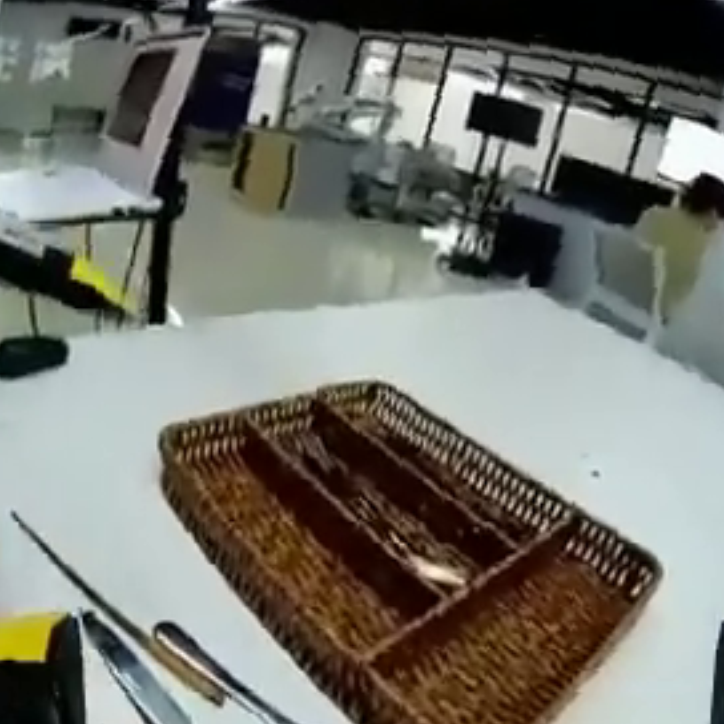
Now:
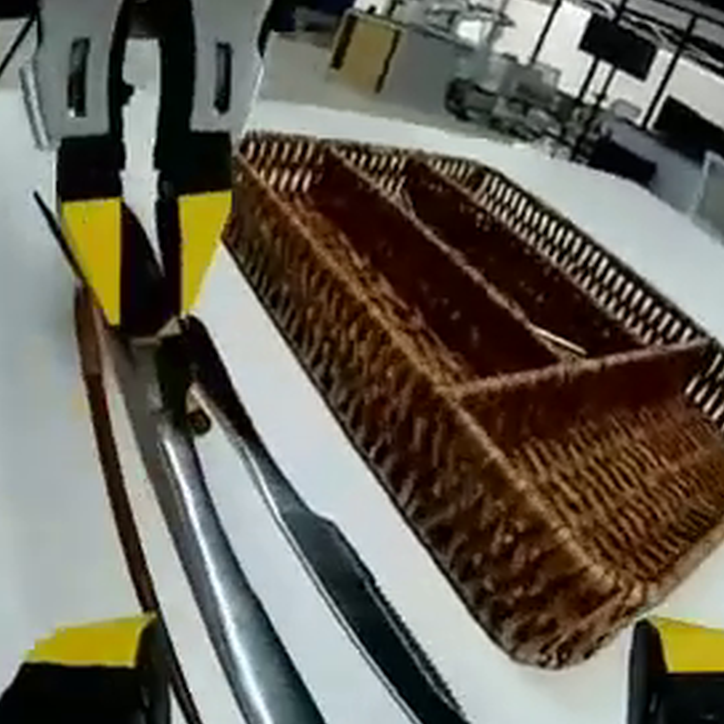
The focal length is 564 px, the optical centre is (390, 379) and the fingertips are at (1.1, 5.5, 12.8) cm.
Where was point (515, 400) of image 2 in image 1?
[411, 639]
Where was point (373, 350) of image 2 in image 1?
[311, 629]
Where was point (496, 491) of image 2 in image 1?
[401, 714]
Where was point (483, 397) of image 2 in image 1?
[386, 650]
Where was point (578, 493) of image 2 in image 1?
[474, 677]
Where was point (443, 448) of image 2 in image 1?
[367, 689]
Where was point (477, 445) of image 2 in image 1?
[385, 693]
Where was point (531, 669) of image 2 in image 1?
out of view
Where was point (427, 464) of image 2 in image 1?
[361, 695]
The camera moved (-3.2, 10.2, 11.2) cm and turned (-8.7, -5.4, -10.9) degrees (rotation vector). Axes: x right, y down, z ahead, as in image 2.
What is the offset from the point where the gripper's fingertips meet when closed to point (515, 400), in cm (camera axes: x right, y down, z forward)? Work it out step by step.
Same point in image 1: (411, 639)
Lens distortion: too large to triangulate
Depth ≈ 22.4 cm
Right of the camera = (x - centre x) · depth / focal length = (515 - 390) · 22.4 / 564 = 5.0 cm
Down from the camera = (y - centre y) · depth / focal length = (400 - 379) · 22.4 / 564 = 0.8 cm
Offset = (right, down, depth) - fingertips = (5.0, 0.8, 22.4) - (1.1, 5.5, 12.8) = (3.9, -4.7, 9.6) cm
Is that point where the fingertips would close? no
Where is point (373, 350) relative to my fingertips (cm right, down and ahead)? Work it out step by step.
Same point in image 1: (311, 629)
Lens distortion: too large to triangulate
Depth ≈ 21.3 cm
Right of the camera = (x - centre x) · depth / focal length = (373 - 390) · 21.3 / 564 = -0.6 cm
Down from the camera = (y - centre y) · depth / focal length = (350 - 379) · 21.3 / 564 = -1.1 cm
Offset = (right, down, depth) - fingertips = (-0.6, -1.1, 21.3) - (1.1, 5.5, 12.8) = (-1.7, -6.6, 8.5) cm
Is that point where the fingertips would close? no
